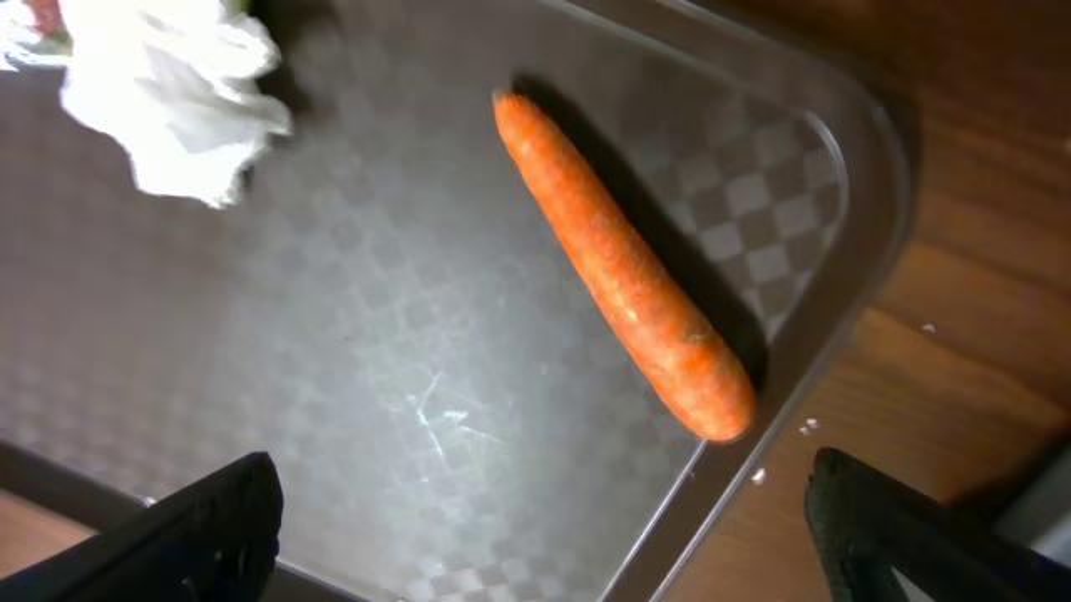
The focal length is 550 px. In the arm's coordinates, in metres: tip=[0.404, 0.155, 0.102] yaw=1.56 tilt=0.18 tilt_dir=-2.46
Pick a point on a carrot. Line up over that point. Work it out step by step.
Carrot: at (686, 360)
Where the gripper would land: (567, 308)
Gap right in the picture ≈ 0.040 m
Gap up in the picture ≈ -0.008 m
Picture right, in the arm's axes = (cos(yaw), sin(yaw)) = (cos(1.56), sin(1.56)) = (0.011, 1.000)
Picture up, in the arm's axes = (-sin(yaw), cos(yaw)) = (-1.000, 0.011)
Move = gap right × picture right + gap up × picture up = 0.040 × (0.011, 1.000) + (-0.008) × (-1.000, 0.011) = (0.008, 0.040) m
Goal = tip + move = (0.404, 0.155) + (0.008, 0.040) = (0.412, 0.195) m
Length of the move = √(0.008² + 0.040²) = 0.041 m
Already lined up (within 0.02 m)? 0.041 ≥ 0.02, so no
